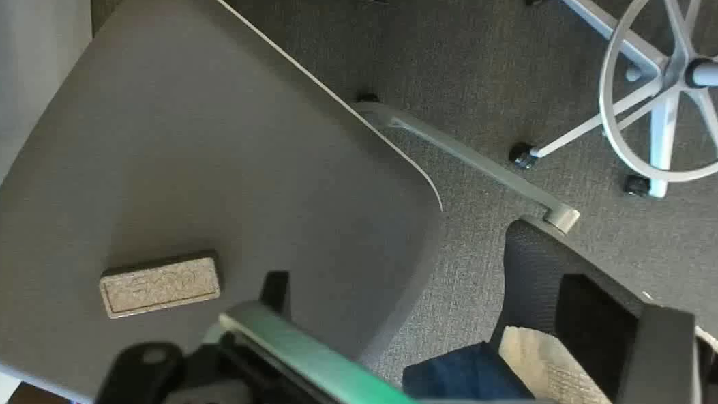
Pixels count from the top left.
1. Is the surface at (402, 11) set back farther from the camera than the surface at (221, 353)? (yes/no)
yes
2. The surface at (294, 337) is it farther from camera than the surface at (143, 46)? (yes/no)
no
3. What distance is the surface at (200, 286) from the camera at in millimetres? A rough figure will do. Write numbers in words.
five hundred forty-four millimetres
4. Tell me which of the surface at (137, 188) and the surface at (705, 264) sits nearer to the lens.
the surface at (137, 188)
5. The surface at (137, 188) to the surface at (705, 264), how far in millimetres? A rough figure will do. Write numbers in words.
one thousand five hundred eighty-nine millimetres
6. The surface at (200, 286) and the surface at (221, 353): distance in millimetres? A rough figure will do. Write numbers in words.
four hundred sixty-five millimetres
